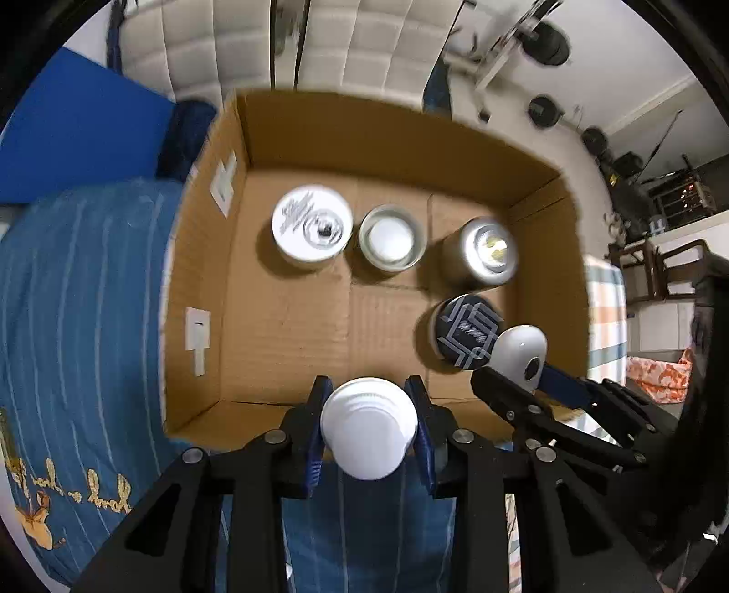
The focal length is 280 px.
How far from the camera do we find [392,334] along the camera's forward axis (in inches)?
10.67

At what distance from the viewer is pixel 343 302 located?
26.3cm

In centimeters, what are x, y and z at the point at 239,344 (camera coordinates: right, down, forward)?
(-11.7, 3.3, 23.5)

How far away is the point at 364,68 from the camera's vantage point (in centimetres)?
60.0

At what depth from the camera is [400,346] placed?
0.27m

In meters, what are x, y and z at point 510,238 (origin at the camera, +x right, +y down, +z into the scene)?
(0.148, -0.071, 0.252)

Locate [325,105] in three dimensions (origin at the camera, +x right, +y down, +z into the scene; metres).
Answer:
(-0.034, -0.165, 0.182)

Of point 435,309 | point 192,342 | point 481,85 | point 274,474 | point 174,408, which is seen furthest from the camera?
point 481,85

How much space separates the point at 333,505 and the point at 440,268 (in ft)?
0.95

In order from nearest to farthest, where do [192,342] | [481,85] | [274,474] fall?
[274,474]
[192,342]
[481,85]

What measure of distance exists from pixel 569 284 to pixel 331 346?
24.3 cm

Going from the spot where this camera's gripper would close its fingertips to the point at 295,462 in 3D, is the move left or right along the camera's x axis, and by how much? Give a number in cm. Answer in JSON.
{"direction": "left", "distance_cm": 2.0}

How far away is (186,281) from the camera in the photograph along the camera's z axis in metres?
0.16

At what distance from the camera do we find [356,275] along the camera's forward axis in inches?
10.58

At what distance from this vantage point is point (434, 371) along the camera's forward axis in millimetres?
276

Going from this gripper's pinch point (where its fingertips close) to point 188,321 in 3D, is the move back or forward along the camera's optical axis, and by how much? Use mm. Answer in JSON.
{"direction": "forward", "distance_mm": 34}

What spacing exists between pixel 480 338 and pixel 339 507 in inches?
9.62

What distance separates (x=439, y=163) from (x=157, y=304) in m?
0.33

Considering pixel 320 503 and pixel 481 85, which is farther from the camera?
pixel 481 85

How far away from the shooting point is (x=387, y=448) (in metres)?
0.08

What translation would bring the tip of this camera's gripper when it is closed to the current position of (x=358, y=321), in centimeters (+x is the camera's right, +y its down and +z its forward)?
(-0.8, -2.2, 13.4)

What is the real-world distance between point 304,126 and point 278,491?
25.8cm

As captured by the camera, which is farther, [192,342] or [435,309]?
[435,309]

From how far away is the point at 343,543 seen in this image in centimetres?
25.0

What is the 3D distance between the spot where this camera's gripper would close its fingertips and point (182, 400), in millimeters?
126

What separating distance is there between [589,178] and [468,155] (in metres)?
2.50

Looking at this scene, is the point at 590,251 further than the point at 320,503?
Yes
